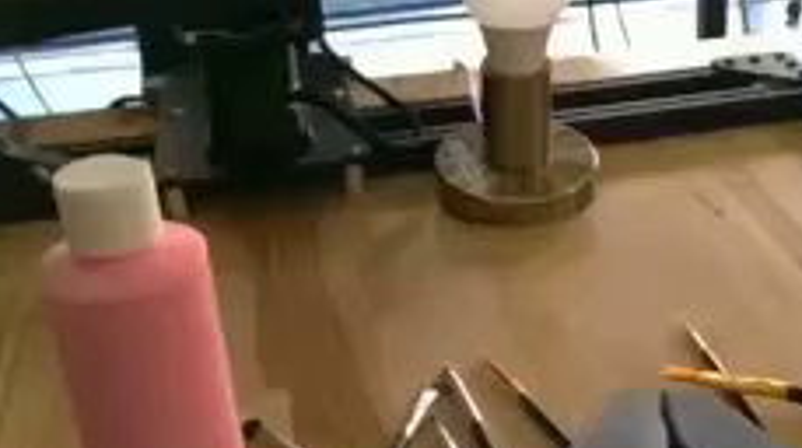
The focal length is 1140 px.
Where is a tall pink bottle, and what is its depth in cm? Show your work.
Position in the image: (131, 264)
Edge pixels: (75, 409), (230, 379)
Apparent size = √((230 − 75)² + (409 − 379)²) = 158 px
Physical size ≈ 4.6 cm
Distance = focal length × physical size / apparent size = 1140 × 4.6 / 158 = 33.2 cm
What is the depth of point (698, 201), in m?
0.673
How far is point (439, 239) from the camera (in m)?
0.635
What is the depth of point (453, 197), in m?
0.657
